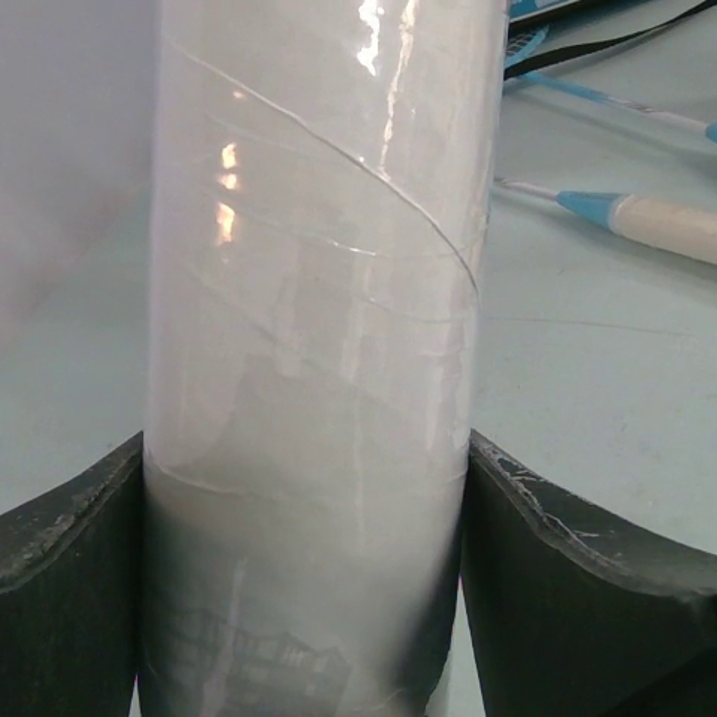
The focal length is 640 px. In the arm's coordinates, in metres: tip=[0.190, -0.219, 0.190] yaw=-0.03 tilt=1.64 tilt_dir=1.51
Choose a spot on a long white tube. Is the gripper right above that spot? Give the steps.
Long white tube: pixel (323, 145)
Spot straight below the gripper: (500, 676)
Offset right in the picture: about 0.035 m, ignoring height (the point only appears left of the landing spot because of the viewpoint)
Offset up in the picture: about -0.009 m, ignoring height (the point only appears above the landing spot because of the viewpoint)
Picture right, in the arm's axes = (cos(yaw), sin(yaw)) = (cos(-0.03), sin(-0.03)) = (1.000, -0.030)
Picture up, in the arm's axes = (-sin(yaw), cos(yaw)) = (0.030, 1.000)
Move = offset right * picture right + offset up * picture up = 0.035 * (1.000, -0.030) + (-0.009) * (0.030, 1.000) = (0.035, -0.010) m
Goal = tip + move = (0.190, -0.219) + (0.035, -0.010) = (0.225, -0.229) m
Length of the move = sqrt(0.035^2 + (-0.010)^2) = 0.036 m
Lined up (within 0.02 m)? 0.036 >= 0.02, so no
